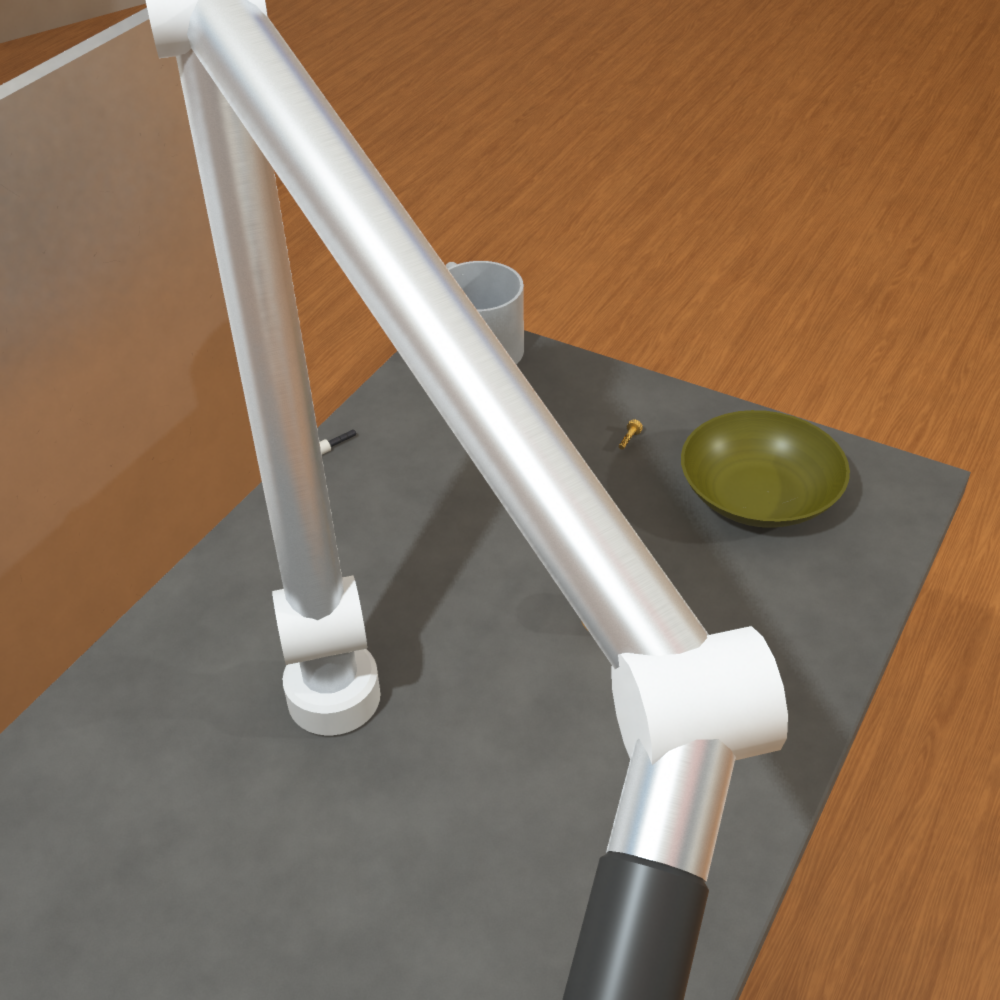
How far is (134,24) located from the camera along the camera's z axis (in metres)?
1.15

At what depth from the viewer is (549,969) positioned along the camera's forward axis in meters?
0.80

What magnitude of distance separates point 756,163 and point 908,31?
950mm

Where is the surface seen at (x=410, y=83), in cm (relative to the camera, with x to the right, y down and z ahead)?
(-25.1, -116.8, 351.2)

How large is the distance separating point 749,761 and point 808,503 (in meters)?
0.28

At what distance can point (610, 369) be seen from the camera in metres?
1.25

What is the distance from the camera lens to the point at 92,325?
48.14 inches

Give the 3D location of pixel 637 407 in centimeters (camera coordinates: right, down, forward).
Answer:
(13.3, -8.9, 120.9)

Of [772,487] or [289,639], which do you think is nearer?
[289,639]

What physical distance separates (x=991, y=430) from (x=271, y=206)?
6.495 feet

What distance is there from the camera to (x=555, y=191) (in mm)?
3062

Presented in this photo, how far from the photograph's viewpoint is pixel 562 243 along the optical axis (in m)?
2.89

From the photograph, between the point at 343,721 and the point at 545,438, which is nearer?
the point at 545,438

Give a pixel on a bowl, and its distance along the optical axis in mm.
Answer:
(764, 468), 1135 mm

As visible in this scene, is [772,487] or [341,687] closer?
[341,687]

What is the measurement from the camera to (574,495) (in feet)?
1.77

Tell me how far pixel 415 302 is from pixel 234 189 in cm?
18.1

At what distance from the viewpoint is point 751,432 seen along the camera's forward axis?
1146 millimetres
